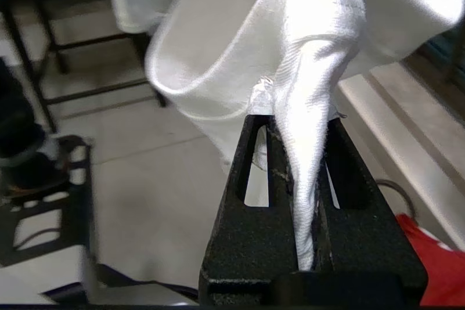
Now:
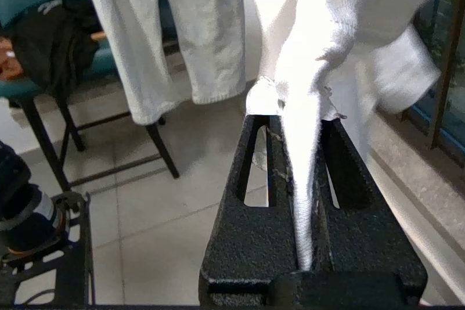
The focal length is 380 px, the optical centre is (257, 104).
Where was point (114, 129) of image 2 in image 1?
[100, 54]
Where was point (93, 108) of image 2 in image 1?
[77, 25]
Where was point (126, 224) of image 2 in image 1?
[107, 148]
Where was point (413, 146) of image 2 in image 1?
[425, 82]
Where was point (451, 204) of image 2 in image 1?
[462, 143]
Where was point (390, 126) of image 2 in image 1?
[400, 63]
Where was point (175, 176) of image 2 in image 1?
[162, 105]
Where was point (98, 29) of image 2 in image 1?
out of view
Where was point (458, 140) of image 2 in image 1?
out of view
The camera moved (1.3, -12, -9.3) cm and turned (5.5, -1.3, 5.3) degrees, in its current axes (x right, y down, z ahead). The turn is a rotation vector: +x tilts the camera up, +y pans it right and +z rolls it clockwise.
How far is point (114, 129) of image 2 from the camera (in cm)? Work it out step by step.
Same point in image 1: (100, 54)
Lens distortion: small
Corrected for the turn = (100, 54) rotated by (-5.5, 1.3, -5.3) degrees = (109, 105)
Parallax in y = 105 - 129 = -24 px
Pixels from centre = 105 - 104 = 1 px
Depth = (focal length * move down - pixels from centre * move ahead) / parallax = (380 * (-12) - 1 * (-9.3)) / (-24) = (-4560 - (-9.3)) / (-24) = -4550.7 / (-24) = 189.6 cm
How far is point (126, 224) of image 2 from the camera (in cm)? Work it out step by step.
Same point in image 1: (107, 148)
Lens distortion: small
Corrected for the turn = (107, 148) rotated by (-5.5, 1.3, -5.3) degrees = (121, 198)
Parallax in y = 198 - 224 = -26 px
Pixels from centre = 198 - 104 = 94 px
Depth = (focal length * move down - pixels from centre * move ahead) / parallax = (380 * (-12) - 94 * (-9.3)) / (-26) = (-4560 - (-874.2)) / (-26) = -3685.8 / (-26) = 141.8 cm
